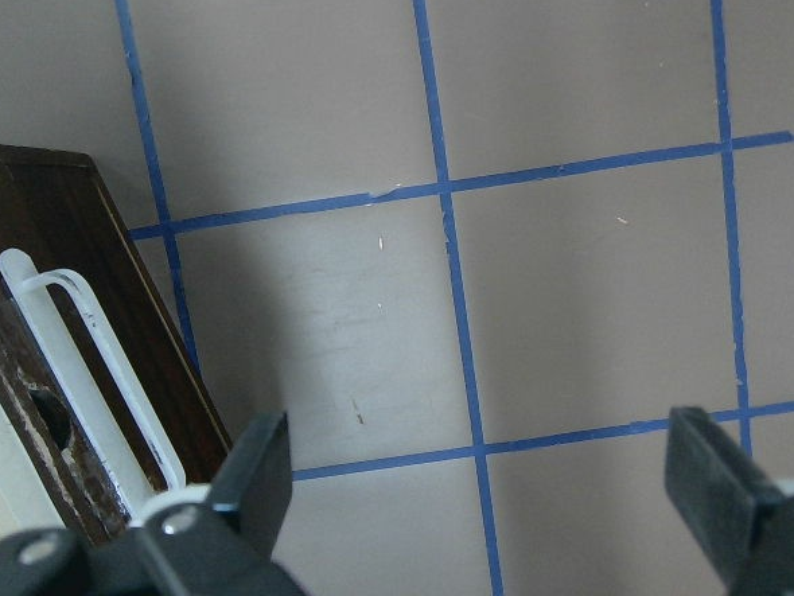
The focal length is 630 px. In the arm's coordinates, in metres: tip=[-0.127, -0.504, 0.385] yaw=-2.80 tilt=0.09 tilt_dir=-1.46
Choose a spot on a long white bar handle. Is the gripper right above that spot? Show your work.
Long white bar handle: at (24, 280)
Where the gripper would land: (447, 262)
Gap right in the picture: about -0.252 m
Gap up in the picture: about 0.012 m (as if seen from straight overhead; perspective puts the point's pixel below the landing spot)
Picture right, in the arm's axes = (cos(yaw), sin(yaw)) = (cos(-2.80), sin(-2.80)) = (-0.942, -0.335)
Picture up, in the arm's axes = (-sin(yaw), cos(yaw)) = (0.335, -0.942)
Move = gap right * picture right + gap up * picture up = -0.252 * (-0.942, -0.335) + 0.012 * (0.335, -0.942) = (0.241, 0.073) m
Goal = tip + move = (-0.127, -0.504) + (0.241, 0.073) = (0.114, -0.431) m
Length of the move = sqrt(0.241^2 + 0.073^2) = 0.252 m
Lined up (within 0.02 m)? 0.252 >= 0.02, so no
